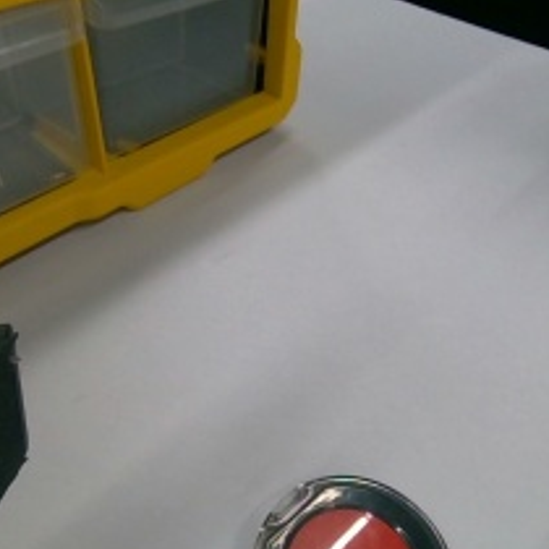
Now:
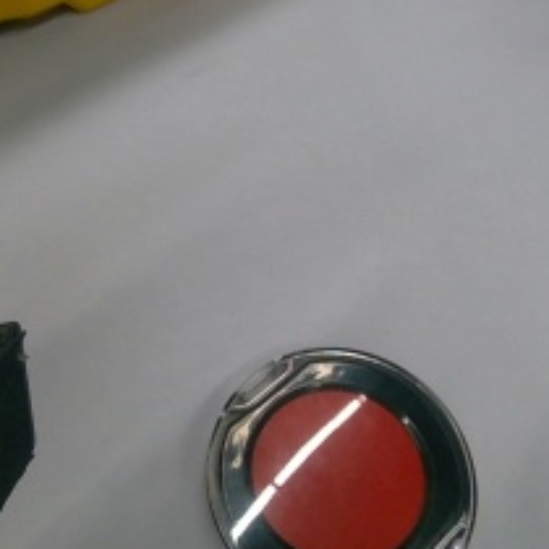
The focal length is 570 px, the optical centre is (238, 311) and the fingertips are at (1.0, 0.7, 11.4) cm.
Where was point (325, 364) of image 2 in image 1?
[336, 488]
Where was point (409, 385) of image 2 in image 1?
[402, 504]
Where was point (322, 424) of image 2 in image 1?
[338, 536]
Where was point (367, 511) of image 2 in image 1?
out of view
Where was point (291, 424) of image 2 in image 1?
[314, 537]
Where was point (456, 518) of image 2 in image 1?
out of view
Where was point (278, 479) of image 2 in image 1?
out of view
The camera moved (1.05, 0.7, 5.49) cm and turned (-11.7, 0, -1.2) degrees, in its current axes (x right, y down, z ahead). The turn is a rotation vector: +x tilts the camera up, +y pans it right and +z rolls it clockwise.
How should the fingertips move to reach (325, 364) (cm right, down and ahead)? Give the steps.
Match in image 1: (336, 488)
Lens distortion: small
Corrected for the turn = (336, 488) rotated by (11.7, 0, 1.2) degrees = (330, 368)
Parallax in x = 330 − 325 = 5 px, too small to triangulate
Depth ≈ 14.6 cm
Right of the camera = (x − centre x) × depth ÷ focal length = (325 − 238) × 14.6 ÷ 570 = 2.2 cm
Down from the camera = (y − centre y) × depth ÷ focal length = (364 − 311) × 14.6 ÷ 570 = 1.4 cm
From the fingertips = (right, down, depth) − fingertips = (2.2, 1.4, 14.6) − (1.0, 0.7, 11.4) = (1.2, 0.7, 3.2) cm
If I closed now, would that point be between the fingertips? no
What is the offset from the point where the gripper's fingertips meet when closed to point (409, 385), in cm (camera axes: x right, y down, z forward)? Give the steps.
Match in image 1: (402, 504)
Lens distortion: small
Corrected for the turn = (402, 504) rotated by (11.7, 0, 1.2) degrees = (392, 384)
Parallax in x = 392 − 409 = -17 px
Pixels from centre = 392 − 238 = 154 px
Depth = (focal length × move right − pixels from centre × move ahead) ÷ parallax = (570 × 1.05 − 154 × 5.49) ÷ (-17) = (598.5 − 845.46) ÷ (-17) = -246.96 ÷ (-17) = 14.5 cm
Right of the camera = (x − centre x) × depth ÷ focal length = (409 − 238) × 14.5 ÷ 570 = 4.3 cm
Down from the camera = (y − centre y) × depth ÷ focal length = (385 − 311) × 14.5 ÷ 570 = 1.9 cm
From the fingertips = (right, down, depth) − fingertips = (4.3, 1.9, 14.5) − (1.0, 0.7, 11.4) = (3.3, 1.2, 3.1) cm
If I closed now, would that point be between the fingertips? no
